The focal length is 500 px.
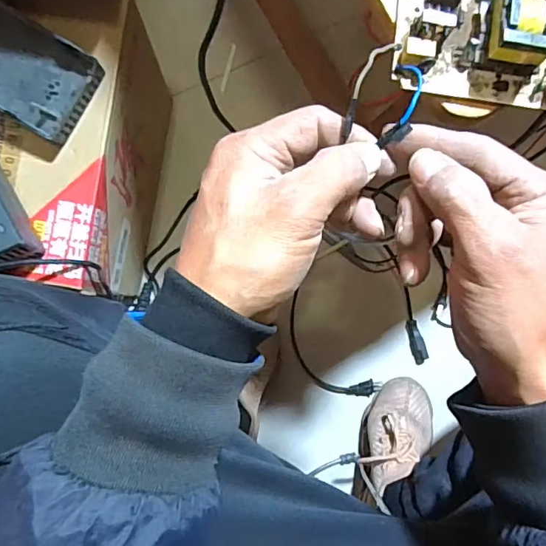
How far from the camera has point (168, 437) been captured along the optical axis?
230mm

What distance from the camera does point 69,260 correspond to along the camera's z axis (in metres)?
0.525

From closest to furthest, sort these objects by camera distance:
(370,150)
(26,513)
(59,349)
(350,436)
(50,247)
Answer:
(26,513)
(370,150)
(59,349)
(50,247)
(350,436)

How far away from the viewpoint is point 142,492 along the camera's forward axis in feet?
0.758

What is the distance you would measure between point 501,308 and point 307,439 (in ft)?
2.070

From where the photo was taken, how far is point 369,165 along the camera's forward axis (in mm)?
251

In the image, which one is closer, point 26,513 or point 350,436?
point 26,513

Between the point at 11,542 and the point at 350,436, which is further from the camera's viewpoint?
the point at 350,436

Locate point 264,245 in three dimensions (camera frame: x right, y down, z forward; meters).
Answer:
(-0.003, -0.012, 0.226)

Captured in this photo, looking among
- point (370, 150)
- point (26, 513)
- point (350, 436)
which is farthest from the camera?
point (350, 436)

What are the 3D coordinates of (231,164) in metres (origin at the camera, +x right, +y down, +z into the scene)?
(-0.018, -0.051, 0.244)

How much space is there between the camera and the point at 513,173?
0.232m

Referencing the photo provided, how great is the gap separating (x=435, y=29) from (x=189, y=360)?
0.647ft

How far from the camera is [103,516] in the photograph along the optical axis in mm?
220

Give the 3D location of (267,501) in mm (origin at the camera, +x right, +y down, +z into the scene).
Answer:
(-3, 151, 327)

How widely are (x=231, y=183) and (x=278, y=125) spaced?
40 millimetres

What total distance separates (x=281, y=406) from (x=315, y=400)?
55mm

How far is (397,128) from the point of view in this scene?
0.825ft

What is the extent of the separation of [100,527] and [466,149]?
0.240 metres

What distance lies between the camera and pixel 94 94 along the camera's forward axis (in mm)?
529

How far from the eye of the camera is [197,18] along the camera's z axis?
83.3 centimetres

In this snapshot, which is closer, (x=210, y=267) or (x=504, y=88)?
(x=210, y=267)

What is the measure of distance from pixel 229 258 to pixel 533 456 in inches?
6.91
